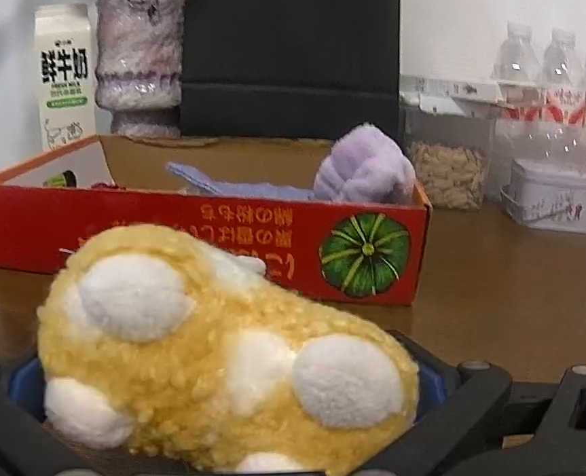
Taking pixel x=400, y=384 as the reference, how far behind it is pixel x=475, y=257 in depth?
Pixel x=475, y=257 is farther by 0.335 metres.
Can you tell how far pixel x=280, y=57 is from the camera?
Roughly 0.535 metres from the viewpoint.
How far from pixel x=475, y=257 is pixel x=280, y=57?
That's roughly 0.298 metres.
